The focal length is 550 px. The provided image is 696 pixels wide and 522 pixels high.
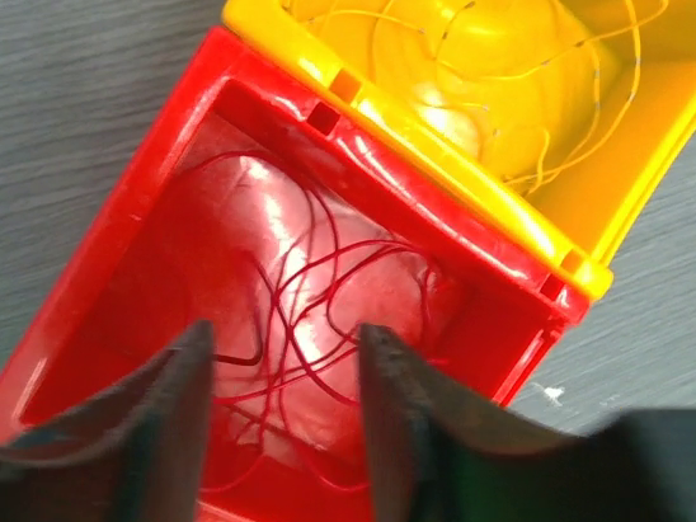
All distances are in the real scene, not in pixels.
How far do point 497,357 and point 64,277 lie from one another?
165 mm

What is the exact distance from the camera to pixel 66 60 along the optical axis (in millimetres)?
188

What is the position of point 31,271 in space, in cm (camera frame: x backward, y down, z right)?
(-19.8, 0.4, -12.0)

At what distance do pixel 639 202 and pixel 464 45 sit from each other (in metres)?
0.095

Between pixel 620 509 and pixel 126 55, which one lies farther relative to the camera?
pixel 126 55

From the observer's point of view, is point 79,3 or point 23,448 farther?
point 79,3

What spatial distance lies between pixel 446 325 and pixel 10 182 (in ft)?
0.615

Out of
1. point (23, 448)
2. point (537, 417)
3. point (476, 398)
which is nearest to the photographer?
point (23, 448)

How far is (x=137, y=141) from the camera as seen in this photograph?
0.201 m

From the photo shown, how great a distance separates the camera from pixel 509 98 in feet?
0.791

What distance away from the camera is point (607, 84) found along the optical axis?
25.0cm

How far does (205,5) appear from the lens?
0.200 meters

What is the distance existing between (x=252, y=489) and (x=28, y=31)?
175 millimetres

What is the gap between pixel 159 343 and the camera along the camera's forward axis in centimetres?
21.1

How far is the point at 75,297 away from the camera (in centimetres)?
13.1

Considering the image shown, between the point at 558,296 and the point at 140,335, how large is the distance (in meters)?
0.150

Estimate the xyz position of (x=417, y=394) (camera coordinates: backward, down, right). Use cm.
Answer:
(-9.3, 2.2, 1.1)

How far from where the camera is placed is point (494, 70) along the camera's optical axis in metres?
0.236

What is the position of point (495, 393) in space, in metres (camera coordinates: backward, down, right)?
(-0.219, 0.052, 0.058)

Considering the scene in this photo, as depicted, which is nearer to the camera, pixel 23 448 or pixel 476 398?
pixel 23 448

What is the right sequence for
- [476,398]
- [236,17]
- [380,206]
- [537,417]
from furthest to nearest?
[537,417] → [380,206] → [236,17] → [476,398]

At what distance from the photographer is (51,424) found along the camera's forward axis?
0.076 metres

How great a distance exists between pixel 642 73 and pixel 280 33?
17.8cm
